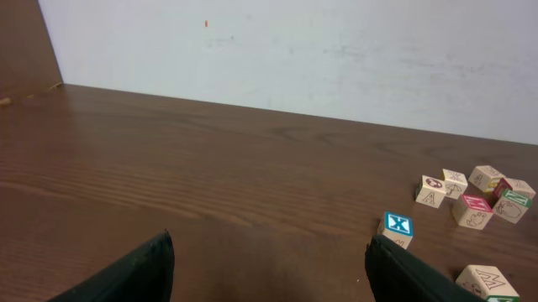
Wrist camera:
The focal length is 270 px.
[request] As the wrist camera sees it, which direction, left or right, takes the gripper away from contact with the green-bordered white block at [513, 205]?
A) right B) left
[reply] B
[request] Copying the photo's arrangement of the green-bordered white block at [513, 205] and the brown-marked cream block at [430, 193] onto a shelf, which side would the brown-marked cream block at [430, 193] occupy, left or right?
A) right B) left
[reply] B
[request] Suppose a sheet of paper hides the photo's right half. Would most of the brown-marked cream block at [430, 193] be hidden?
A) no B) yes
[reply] B
